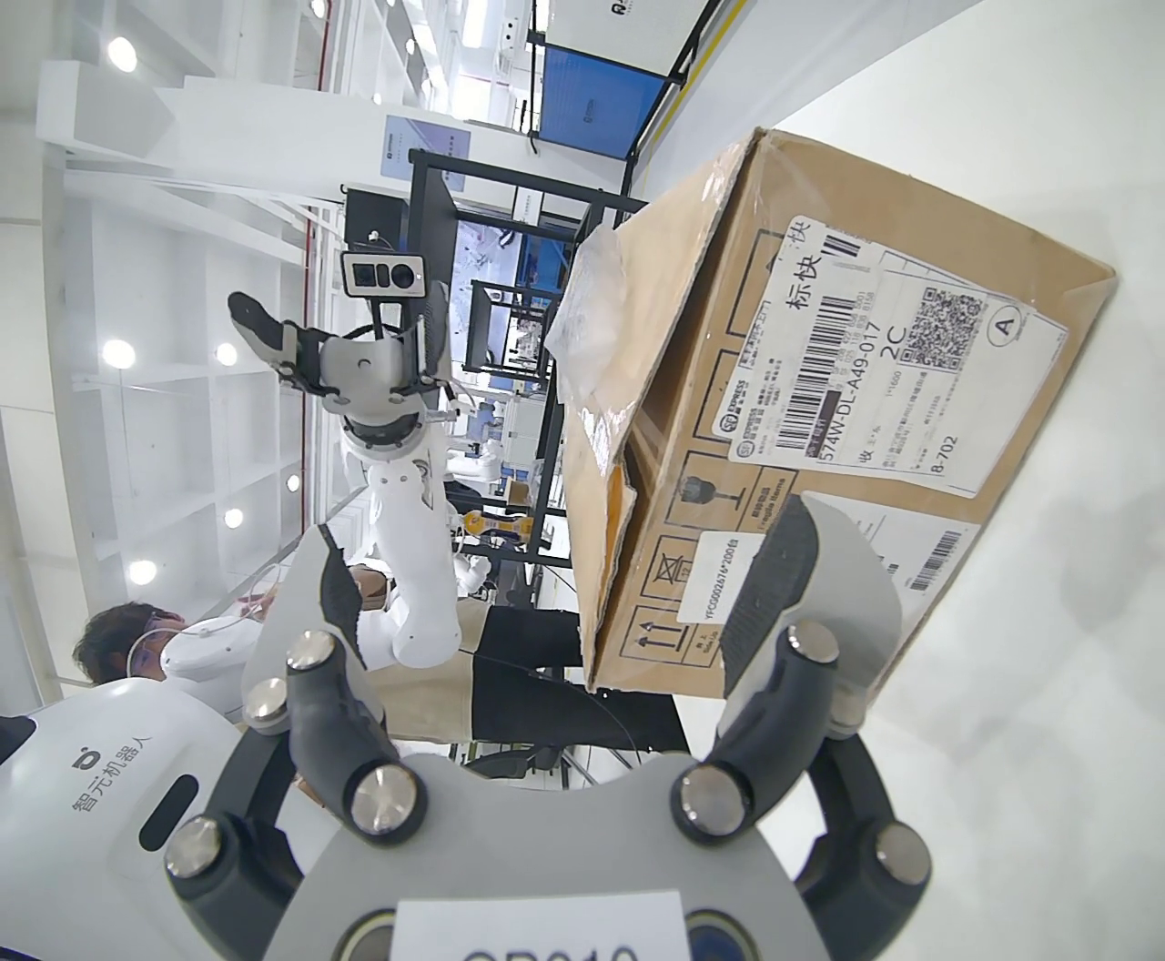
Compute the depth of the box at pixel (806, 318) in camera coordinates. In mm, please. 153 millimetres
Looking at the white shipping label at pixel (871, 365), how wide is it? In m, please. 0.080 metres
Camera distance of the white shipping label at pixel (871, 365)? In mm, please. 161 millimetres
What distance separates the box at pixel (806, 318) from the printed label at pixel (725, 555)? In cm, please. 10.0 centimetres
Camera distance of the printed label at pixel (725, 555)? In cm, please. 19.2 centimetres
